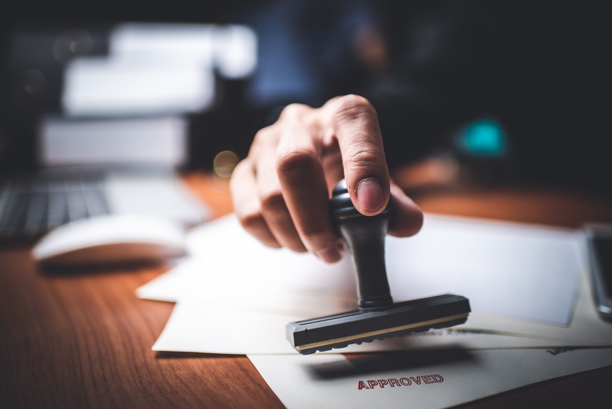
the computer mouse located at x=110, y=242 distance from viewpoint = 32.7 cm
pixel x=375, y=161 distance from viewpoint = 22.6 cm
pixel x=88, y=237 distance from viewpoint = 32.8 cm
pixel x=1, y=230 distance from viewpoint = 37.1 cm
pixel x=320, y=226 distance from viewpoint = 24.8 cm
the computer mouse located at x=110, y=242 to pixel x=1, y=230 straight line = 11.1 cm
